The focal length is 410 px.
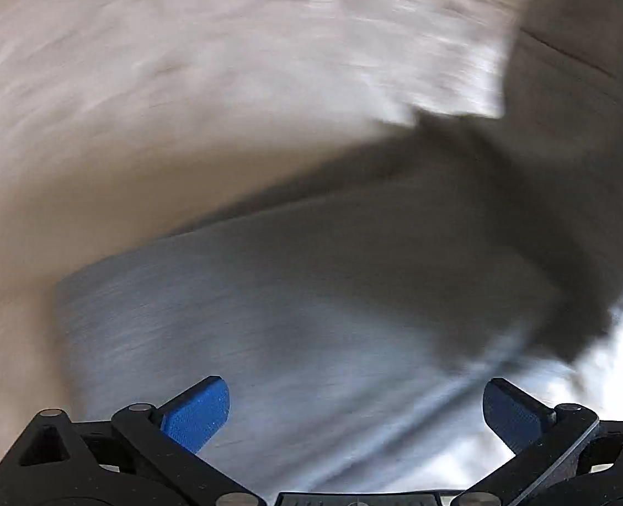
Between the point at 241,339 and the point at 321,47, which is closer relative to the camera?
the point at 241,339

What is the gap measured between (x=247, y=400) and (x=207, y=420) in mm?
81

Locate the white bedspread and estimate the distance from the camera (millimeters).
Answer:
(140,85), 378 millimeters

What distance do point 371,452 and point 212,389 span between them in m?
0.107

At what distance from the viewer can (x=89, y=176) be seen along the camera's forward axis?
302 millimetres

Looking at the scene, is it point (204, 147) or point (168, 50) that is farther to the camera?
point (168, 50)

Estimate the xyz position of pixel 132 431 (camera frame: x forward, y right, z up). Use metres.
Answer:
(0.086, -0.043, -0.041)

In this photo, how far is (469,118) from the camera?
34.9 centimetres

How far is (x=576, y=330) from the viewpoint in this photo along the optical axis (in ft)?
0.821

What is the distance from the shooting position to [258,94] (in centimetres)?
37.7

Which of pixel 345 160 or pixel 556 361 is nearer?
pixel 556 361

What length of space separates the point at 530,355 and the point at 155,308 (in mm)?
235

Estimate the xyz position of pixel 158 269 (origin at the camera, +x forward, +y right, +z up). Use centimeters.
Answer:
(24.9, -9.6, -0.8)

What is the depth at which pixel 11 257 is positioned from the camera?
0.829ft

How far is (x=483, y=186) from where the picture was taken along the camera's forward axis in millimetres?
309

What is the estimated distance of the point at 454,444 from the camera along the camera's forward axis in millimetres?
201

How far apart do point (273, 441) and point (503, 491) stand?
5.88 inches

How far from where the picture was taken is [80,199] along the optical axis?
288 mm

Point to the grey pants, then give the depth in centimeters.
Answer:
[339, 273], 25.1 centimeters
